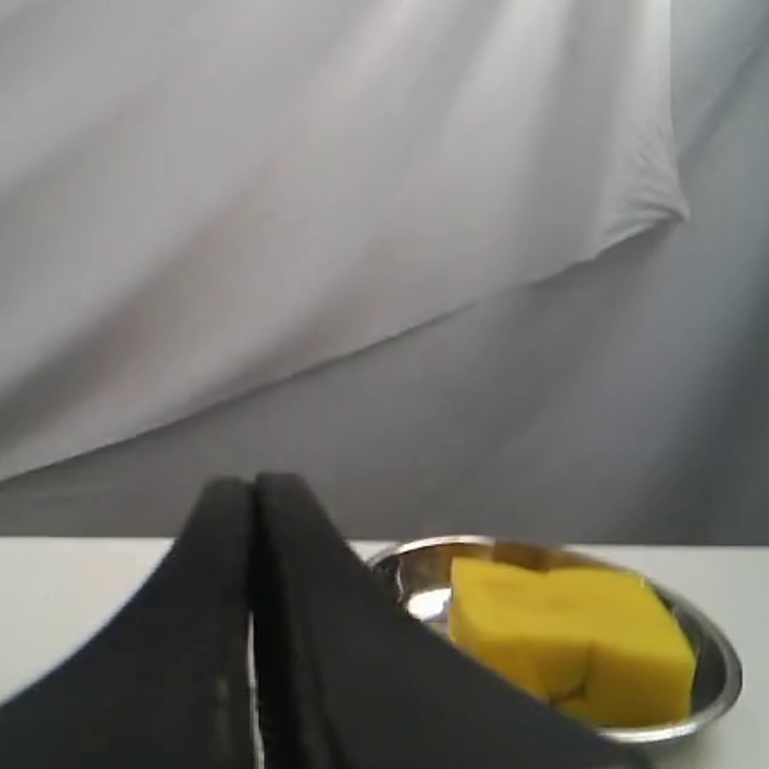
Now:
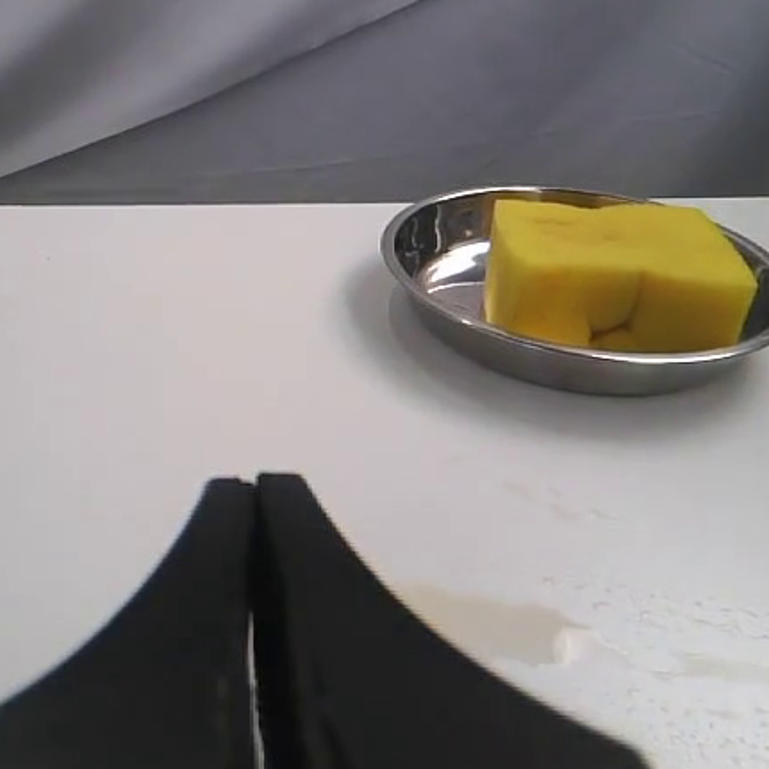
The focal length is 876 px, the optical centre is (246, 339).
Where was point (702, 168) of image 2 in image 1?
[654, 497]
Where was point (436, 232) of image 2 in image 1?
[398, 583]
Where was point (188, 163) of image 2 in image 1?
[167, 476]
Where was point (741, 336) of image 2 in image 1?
[691, 708]
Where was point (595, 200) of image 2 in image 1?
[544, 559]
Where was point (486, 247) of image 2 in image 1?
[448, 595]
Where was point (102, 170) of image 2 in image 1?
[84, 481]
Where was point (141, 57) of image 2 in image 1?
[130, 381]
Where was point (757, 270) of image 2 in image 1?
[697, 644]
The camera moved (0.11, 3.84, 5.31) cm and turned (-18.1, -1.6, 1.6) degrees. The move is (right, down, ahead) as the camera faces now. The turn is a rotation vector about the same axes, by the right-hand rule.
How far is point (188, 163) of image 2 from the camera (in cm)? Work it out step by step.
Match in image 1: (167, 476)
Lens distortion: small
With the camera's turn undone = (167, 476) rotated by (18.1, 1.6, -1.6) degrees = (192, 199)
Disparity in y = 199 - 163 = 36 px
Pixels from centre = 199 - 339 = -140 px
Depth = (focal length * move down - pixels from centre * move ahead) / disparity = (876 * 3.84 - (-140) * 5.31) / 36 = (3363.84 - (-743.4)) / 36 = 4107.24 / 36 = 114.1 cm
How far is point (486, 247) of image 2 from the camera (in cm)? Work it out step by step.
Match in image 1: (448, 595)
Lens distortion: small
With the camera's turn undone = (448, 595) rotated by (18.1, 1.6, -1.6) degrees = (469, 306)
Disparity in y = 306 - 247 = 59 px
Pixels from centre = 306 - 339 = -33 px
Depth = (focal length * move down - pixels from centre * move ahead) / disparity = (876 * 3.84 - (-33) * 5.31) / 59 = (3363.84 - (-175.23)) / 59 = 3539.07 / 59 = 60.0 cm
